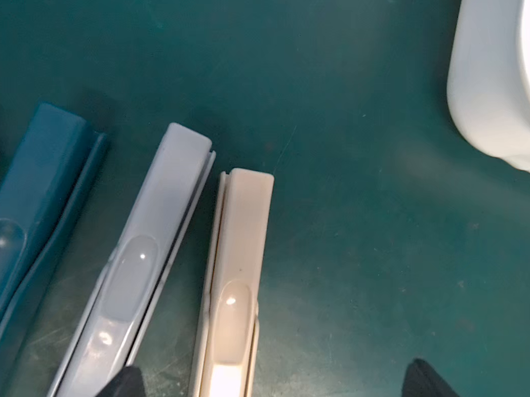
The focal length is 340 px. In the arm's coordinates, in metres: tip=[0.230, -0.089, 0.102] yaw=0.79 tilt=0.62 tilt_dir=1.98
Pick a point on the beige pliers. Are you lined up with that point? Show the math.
Beige pliers: at (238, 296)
Going straight down, the gripper lands at: (239, 302)
Offset right in the image ≈ -0.001 m
Offset up in the image ≈ 0.003 m
Image right, in the arm's axes = (cos(yaw), sin(yaw)) = (cos(0.79), sin(0.79)) = (0.704, 0.710)
Image up, in the arm's axes = (-sin(yaw), cos(yaw)) = (-0.710, 0.704)
Move = offset right * image right + offset up * image up = -0.001 * (0.704, 0.710) + 0.003 * (-0.710, 0.704) = (-0.003, 0.001) m
Goal = tip + move = (0.230, -0.089) + (-0.003, 0.001) = (0.227, -0.088) m
Length of the move = sqrt((-0.003)^2 + 0.001^2) = 0.003 m
Lined up (within 0.02 m)? 0.003 < 0.02, so yes
